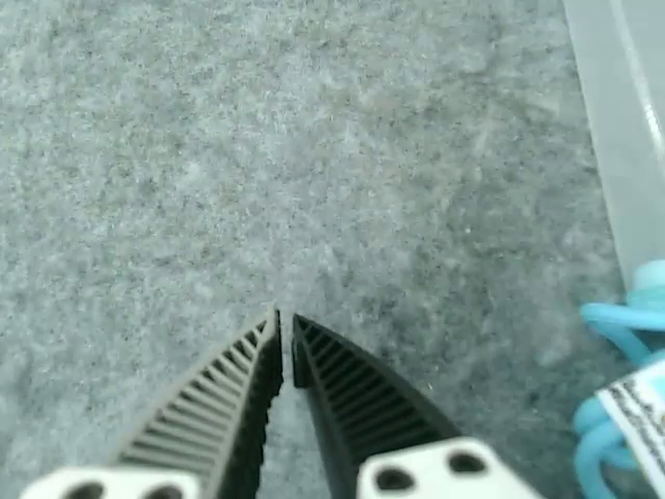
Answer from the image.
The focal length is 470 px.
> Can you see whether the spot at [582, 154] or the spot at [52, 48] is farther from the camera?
The spot at [52, 48]
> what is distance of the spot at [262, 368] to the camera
Approx. 10.8 cm
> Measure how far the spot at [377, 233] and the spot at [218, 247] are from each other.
Approx. 6.1 cm
